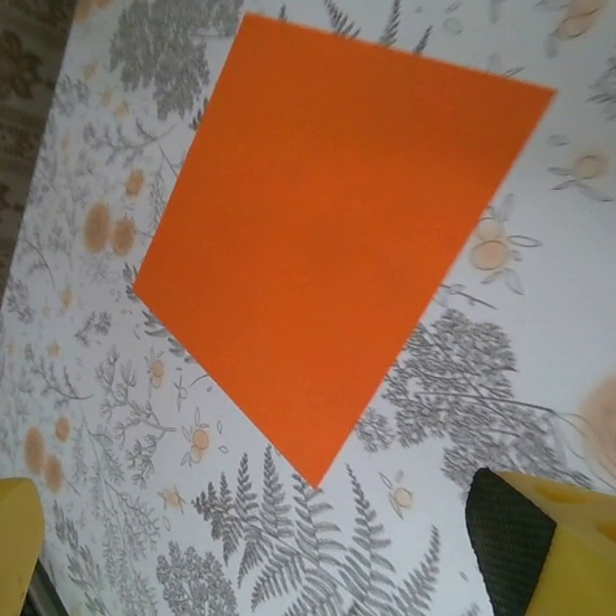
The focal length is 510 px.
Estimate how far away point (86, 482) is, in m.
0.38
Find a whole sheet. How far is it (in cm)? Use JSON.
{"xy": [339, 239], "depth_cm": 23.9}
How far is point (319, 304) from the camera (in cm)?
24.4
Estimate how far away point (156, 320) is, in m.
0.33
